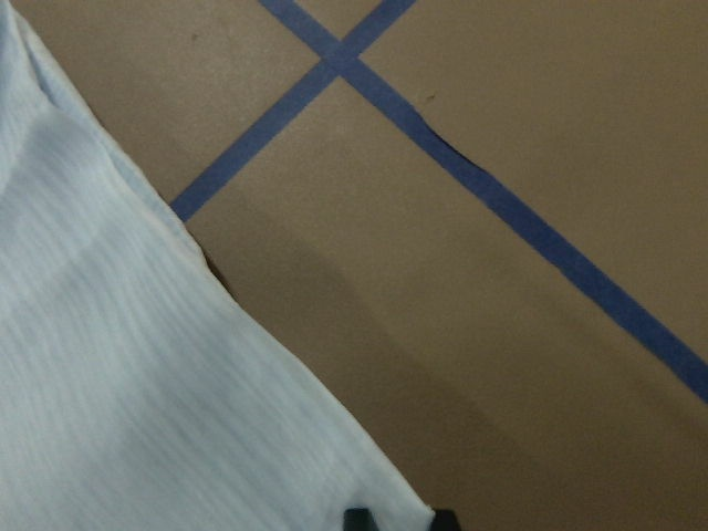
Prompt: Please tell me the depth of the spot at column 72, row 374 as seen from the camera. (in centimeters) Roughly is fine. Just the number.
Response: 18

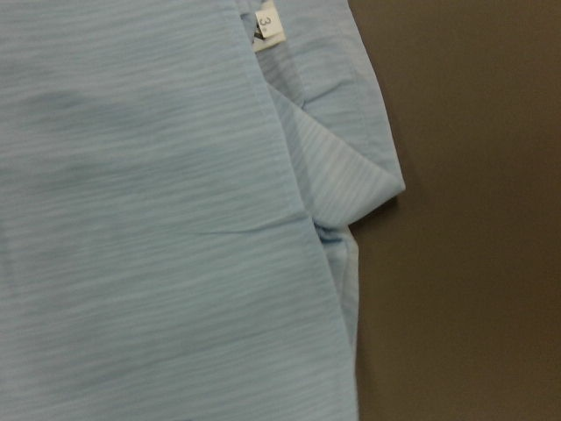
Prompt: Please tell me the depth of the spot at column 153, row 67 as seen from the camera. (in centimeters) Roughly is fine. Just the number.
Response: 21

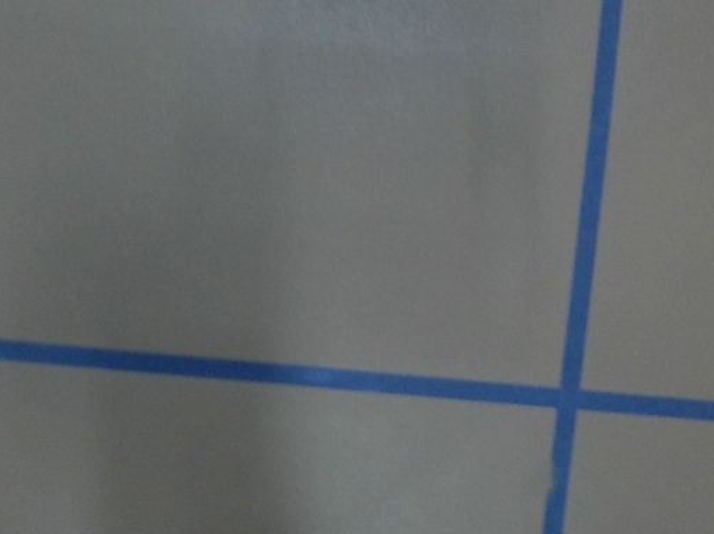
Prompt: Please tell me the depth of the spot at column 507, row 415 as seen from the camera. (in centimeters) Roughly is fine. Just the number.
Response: 31

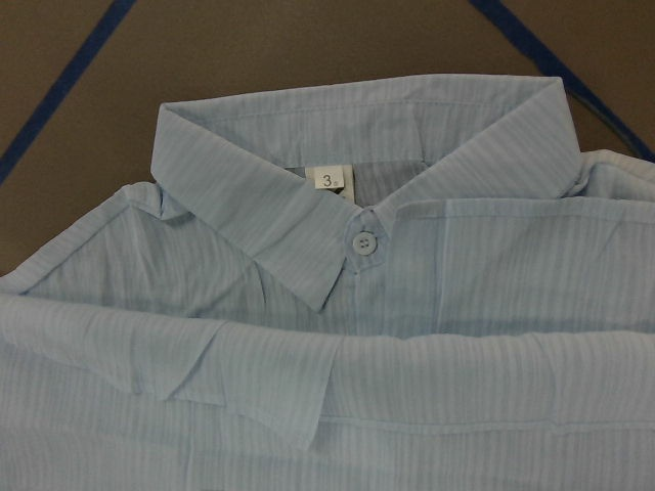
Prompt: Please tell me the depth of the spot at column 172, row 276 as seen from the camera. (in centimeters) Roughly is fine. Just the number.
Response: 27

